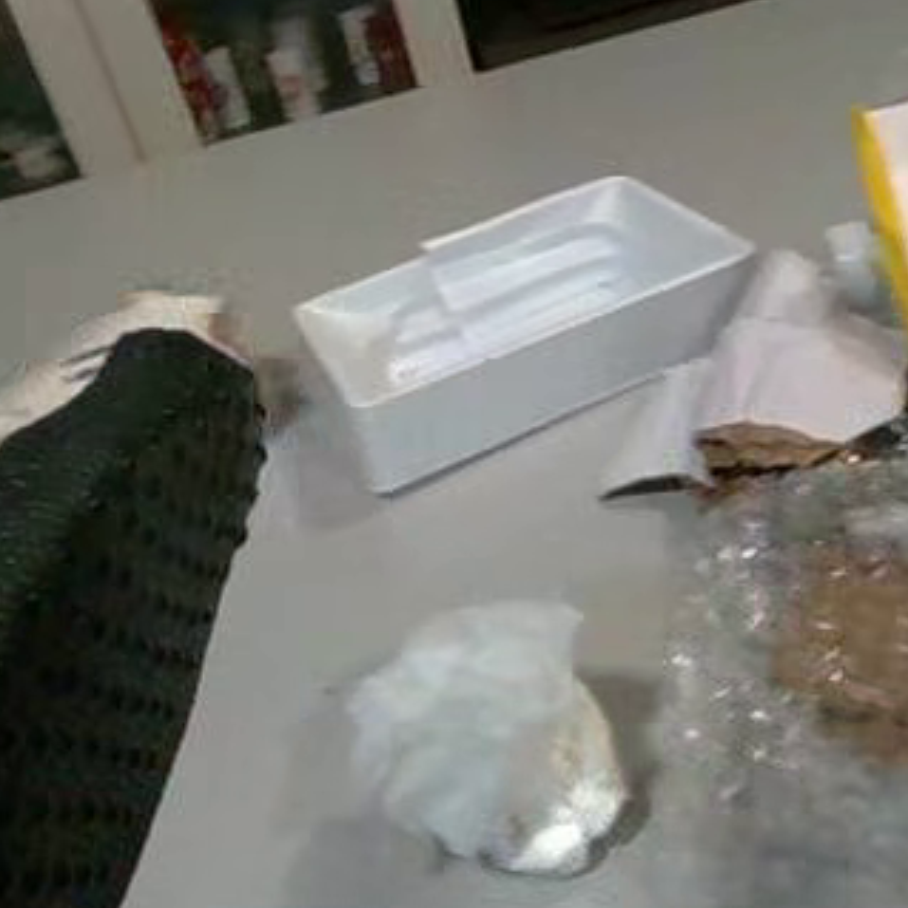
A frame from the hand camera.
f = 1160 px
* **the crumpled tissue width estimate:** 2.0 inches
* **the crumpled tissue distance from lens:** 8.6 inches
